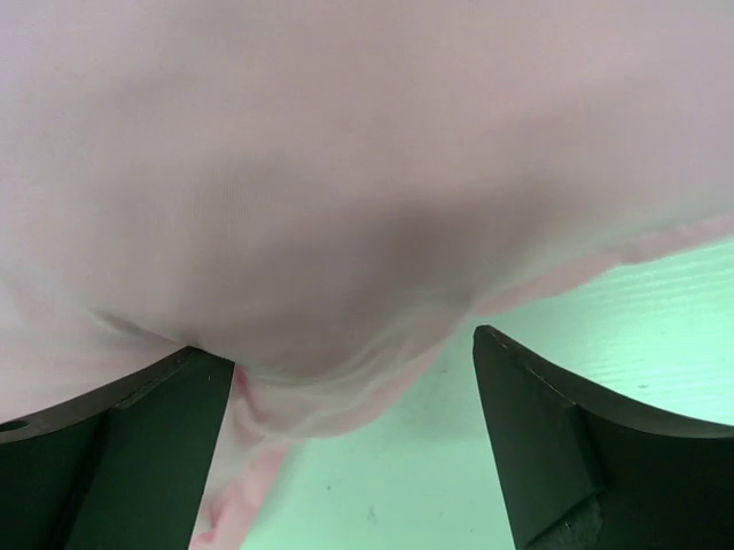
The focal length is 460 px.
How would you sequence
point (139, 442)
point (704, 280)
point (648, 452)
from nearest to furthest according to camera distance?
1. point (648, 452)
2. point (139, 442)
3. point (704, 280)

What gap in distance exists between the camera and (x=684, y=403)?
0.238m

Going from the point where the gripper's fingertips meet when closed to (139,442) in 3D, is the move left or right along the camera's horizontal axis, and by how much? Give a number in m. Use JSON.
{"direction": "left", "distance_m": 0.041}

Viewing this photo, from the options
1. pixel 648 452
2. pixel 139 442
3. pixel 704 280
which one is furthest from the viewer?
pixel 704 280

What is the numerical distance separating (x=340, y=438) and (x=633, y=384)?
0.593 ft

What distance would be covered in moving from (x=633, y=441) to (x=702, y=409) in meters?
0.231

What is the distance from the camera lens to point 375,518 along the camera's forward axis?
11.98 inches

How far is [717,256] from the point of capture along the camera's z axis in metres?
0.223

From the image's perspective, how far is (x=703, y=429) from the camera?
0.221 ft

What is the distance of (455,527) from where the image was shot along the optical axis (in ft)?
0.946

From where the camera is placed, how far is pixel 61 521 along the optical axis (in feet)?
0.223

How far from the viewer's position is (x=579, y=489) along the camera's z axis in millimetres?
75

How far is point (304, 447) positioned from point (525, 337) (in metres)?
0.168

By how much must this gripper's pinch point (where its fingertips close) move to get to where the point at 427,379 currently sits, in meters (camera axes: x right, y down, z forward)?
(0.041, 0.045, 0.131)

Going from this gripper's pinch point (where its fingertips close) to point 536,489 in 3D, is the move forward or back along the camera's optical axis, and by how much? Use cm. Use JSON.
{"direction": "back", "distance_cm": 5.2}

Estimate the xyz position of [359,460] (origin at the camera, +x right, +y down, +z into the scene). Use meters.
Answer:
(-0.006, 0.123, 0.302)

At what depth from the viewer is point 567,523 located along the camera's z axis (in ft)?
0.267

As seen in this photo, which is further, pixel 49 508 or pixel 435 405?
pixel 435 405

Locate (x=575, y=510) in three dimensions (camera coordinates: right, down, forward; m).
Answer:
(0.036, 0.041, 0.078)

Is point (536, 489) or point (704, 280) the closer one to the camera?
point (536, 489)

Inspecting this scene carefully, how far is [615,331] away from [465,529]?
0.157m

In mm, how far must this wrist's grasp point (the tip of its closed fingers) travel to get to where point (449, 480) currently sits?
184

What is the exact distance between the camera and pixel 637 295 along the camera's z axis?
0.237 metres

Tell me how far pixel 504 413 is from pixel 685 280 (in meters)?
0.171

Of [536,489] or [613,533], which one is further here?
[536,489]

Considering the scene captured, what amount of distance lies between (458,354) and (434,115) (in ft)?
0.488

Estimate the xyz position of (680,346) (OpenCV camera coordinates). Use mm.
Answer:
(164, 37, 235)
